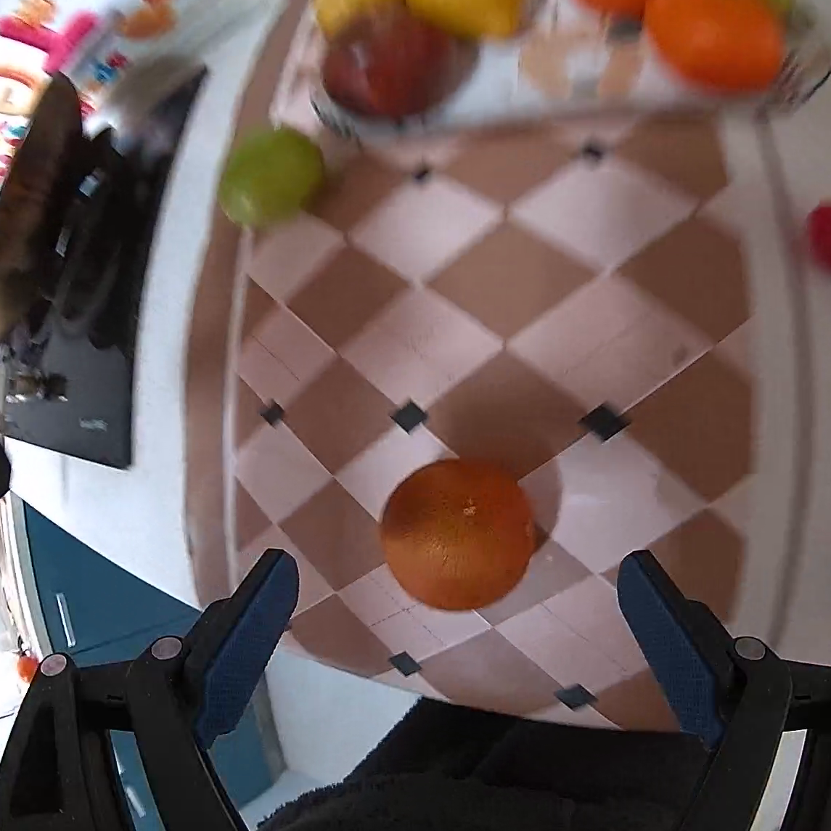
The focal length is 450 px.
- depth of the dark red apple at [393, 65]
- 15 cm
- Would a 12 cm slot accommodate the orange at [457, 524] widthwise? (yes/no)
- yes
- What distance separates the orange at [457, 524] from the dark red apple at [393, 65]?
- 19 cm
